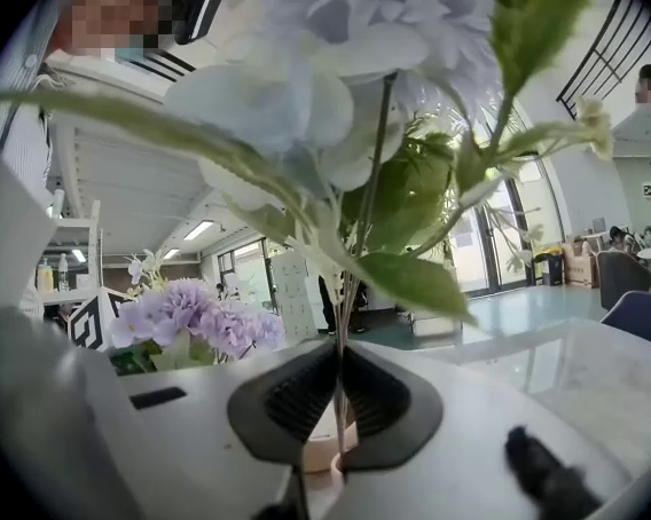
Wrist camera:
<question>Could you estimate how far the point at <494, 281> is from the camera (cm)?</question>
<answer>253 cm</answer>
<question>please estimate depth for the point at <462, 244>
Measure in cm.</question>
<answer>281 cm</answer>
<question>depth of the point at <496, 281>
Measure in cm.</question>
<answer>251 cm</answer>
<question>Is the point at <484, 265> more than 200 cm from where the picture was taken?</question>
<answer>Yep</answer>
